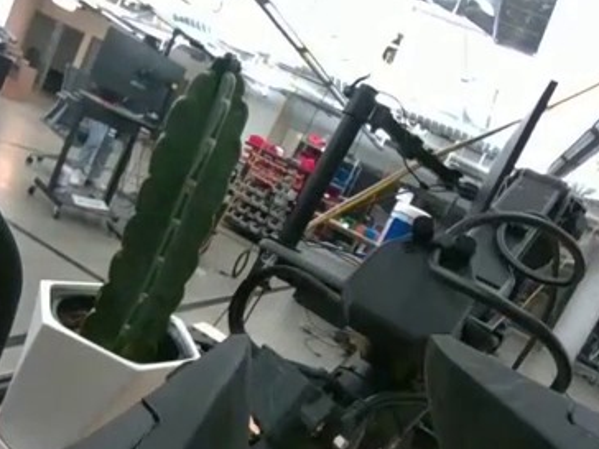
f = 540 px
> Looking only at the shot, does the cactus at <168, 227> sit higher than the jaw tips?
Yes.
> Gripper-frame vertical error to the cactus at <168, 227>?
Move 5.3 centimetres down.
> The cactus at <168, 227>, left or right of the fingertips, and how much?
Looks like 10.3 centimetres left.
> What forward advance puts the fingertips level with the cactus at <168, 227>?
Looks like 28.3 centimetres.
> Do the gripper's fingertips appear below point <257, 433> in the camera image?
No.
